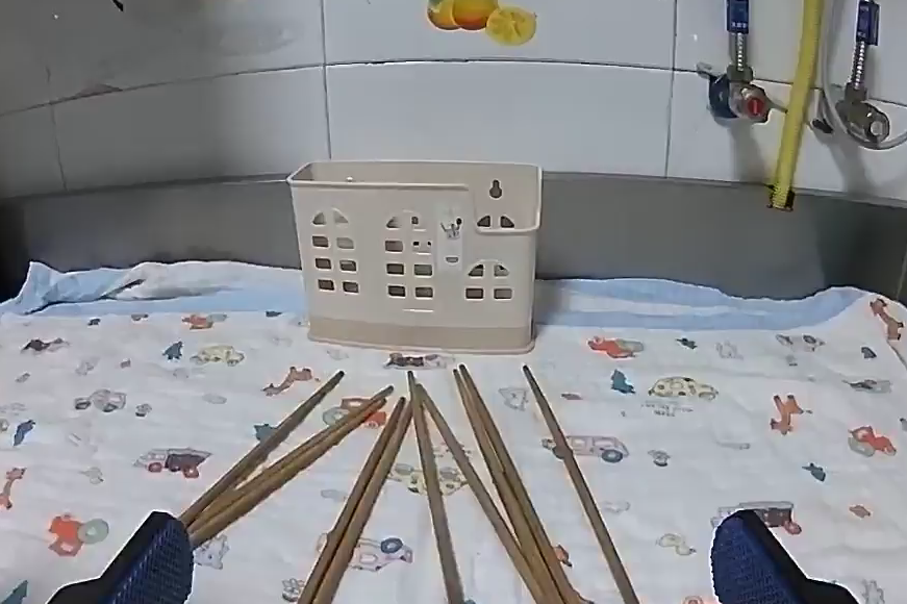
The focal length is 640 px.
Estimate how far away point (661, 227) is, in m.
0.598
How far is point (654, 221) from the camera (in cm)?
59.6
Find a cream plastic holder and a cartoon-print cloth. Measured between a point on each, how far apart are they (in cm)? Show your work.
Cream plastic holder: pixel (416, 252), depth ≈ 49.0 cm
Cartoon-print cloth: pixel (74, 421), depth ≈ 44.0 cm
Offset in the image plane ≈ 29.9 cm
Depth offset = 49.0 - 44.0 = 5.0 cm
Straight-line distance = sqrt(offset in the image plane^2 + depth offset^2) = sqrt(29.9^2 + 5.0^2) = 30.3 cm
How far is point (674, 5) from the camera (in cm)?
51.5
